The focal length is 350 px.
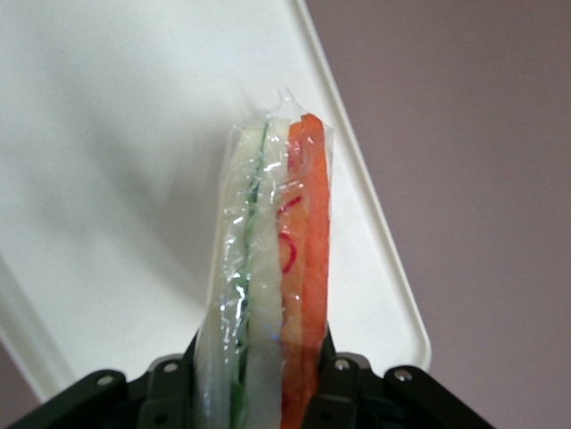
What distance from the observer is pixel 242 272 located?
5.13 inches

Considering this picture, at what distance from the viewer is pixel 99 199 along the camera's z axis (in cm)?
23.1

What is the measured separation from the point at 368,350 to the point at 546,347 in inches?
7.06

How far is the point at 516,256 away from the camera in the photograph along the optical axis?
0.983 ft

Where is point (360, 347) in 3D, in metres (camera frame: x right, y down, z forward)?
(0.059, 0.108, 0.281)

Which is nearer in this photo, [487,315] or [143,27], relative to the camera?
[143,27]

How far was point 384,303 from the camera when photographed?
0.919ft

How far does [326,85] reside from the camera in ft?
0.82

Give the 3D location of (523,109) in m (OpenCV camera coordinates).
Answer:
(0.195, -0.088, 0.283)

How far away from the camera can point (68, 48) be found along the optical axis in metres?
0.22

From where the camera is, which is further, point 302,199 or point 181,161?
point 181,161

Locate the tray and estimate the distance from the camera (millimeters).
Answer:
[108,179], 231 millimeters

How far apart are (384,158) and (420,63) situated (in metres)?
0.08

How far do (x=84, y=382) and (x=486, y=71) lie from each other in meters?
0.32

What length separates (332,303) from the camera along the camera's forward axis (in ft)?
0.89

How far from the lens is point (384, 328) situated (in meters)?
0.28

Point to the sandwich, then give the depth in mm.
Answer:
(272, 269), 130 mm

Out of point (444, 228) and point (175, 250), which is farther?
point (444, 228)

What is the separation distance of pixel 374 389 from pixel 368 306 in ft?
0.60
